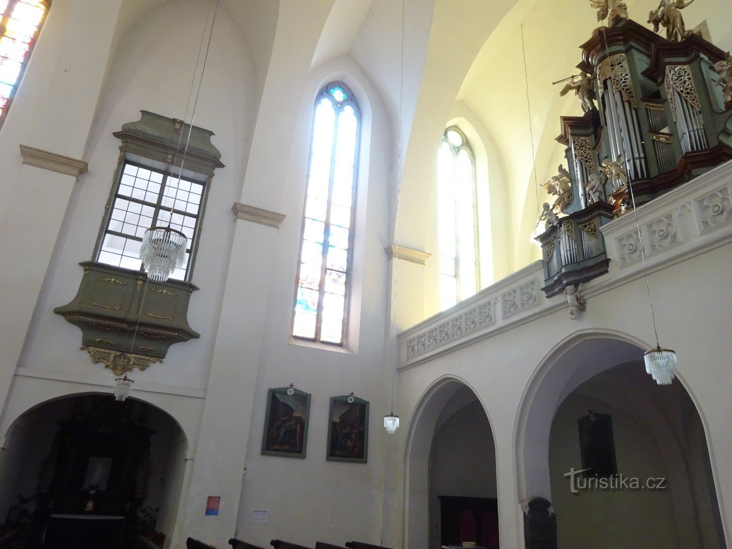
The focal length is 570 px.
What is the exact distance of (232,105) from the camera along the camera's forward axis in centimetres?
1246

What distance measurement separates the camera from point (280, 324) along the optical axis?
1139 centimetres

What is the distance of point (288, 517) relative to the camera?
33.4 ft

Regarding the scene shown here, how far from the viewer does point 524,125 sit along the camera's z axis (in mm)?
14547

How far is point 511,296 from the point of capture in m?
8.71

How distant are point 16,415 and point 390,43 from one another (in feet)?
35.2

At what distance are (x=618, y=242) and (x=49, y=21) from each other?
11.3 metres

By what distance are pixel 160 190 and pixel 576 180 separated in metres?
7.89

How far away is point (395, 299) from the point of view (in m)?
12.2

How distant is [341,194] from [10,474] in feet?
27.8

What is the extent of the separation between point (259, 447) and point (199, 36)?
8.95 m

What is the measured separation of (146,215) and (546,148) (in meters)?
9.60

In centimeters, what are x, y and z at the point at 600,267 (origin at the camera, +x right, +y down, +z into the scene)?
(294, -9, 710)

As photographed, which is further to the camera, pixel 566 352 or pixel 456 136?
pixel 456 136

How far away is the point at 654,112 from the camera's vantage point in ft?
27.7

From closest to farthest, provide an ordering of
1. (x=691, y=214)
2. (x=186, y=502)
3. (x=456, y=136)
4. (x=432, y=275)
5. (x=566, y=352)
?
1. (x=691, y=214)
2. (x=566, y=352)
3. (x=186, y=502)
4. (x=432, y=275)
5. (x=456, y=136)

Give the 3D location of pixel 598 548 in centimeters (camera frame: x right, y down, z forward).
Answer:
(443, 522, 1081)

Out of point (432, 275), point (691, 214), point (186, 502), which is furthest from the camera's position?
point (432, 275)

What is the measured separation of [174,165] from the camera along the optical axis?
11.5 metres

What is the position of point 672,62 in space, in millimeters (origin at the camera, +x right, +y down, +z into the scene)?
(4618, -3201, 8562)

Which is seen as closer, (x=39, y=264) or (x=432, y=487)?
(x=39, y=264)

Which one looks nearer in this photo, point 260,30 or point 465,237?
point 260,30

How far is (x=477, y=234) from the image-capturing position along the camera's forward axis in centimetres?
1473
